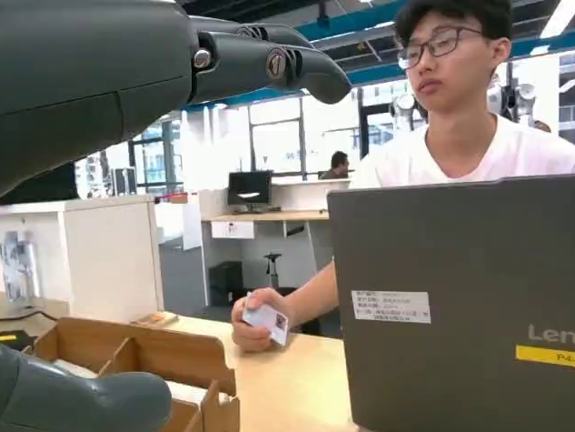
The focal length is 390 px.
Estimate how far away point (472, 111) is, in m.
0.65
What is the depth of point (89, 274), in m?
0.64
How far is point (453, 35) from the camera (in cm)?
59.4
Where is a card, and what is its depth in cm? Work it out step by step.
Location: (264, 318)
Edges: (252, 309), (287, 336)
Span in the image = √((287 − 252)² + (336 − 309)²) = 44 px
True span ≈ 6.8 cm
Distance from the camera = focal length × true span / span in the image = 390 × 6.8 / 44 = 60.3 cm
